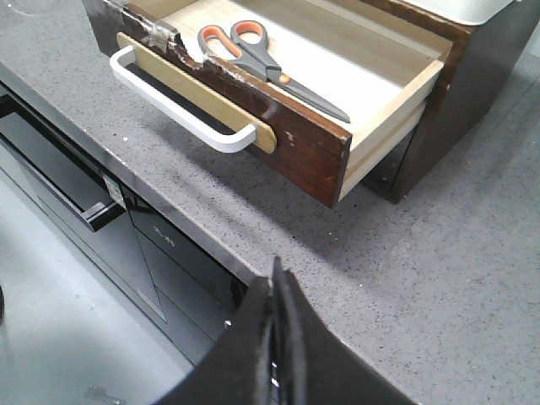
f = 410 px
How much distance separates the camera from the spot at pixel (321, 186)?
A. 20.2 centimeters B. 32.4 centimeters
B
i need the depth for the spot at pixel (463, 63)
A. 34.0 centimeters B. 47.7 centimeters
A
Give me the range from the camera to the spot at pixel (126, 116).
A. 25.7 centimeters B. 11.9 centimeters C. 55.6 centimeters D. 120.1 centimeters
C
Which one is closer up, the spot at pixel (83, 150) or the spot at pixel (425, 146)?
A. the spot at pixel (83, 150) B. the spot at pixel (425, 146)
B
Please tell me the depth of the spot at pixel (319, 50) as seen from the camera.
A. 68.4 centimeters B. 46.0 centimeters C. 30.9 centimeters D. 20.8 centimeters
B
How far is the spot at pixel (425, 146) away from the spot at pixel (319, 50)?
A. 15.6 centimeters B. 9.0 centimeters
A
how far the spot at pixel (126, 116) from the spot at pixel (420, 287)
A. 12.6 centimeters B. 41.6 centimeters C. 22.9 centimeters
B
